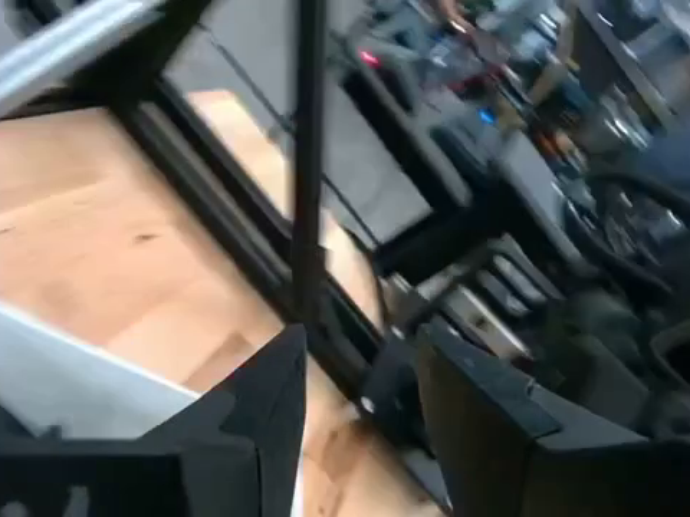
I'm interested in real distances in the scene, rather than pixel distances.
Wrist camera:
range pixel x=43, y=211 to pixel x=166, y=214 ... 8.5 cm.
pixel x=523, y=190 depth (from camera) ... 71.3 cm.
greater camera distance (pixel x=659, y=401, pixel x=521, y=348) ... Pixel x=521, y=348.
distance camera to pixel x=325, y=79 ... 29.8 cm.
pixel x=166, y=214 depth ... 33.6 cm.
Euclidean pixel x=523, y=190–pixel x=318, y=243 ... 47.9 cm.
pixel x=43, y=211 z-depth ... 26.5 cm.
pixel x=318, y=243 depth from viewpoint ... 34.3 cm.
